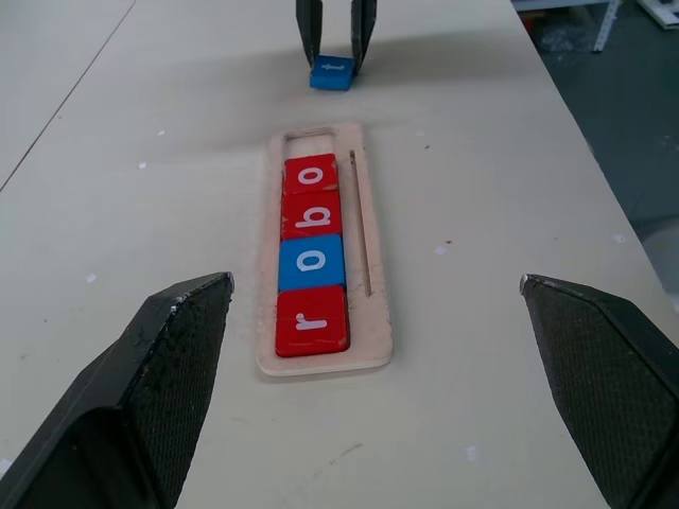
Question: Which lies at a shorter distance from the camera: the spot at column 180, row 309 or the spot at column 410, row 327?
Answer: The spot at column 180, row 309.

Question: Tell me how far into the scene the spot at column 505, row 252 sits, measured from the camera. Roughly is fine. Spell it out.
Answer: Eight inches.

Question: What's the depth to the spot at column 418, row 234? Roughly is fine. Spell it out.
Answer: Eight inches.

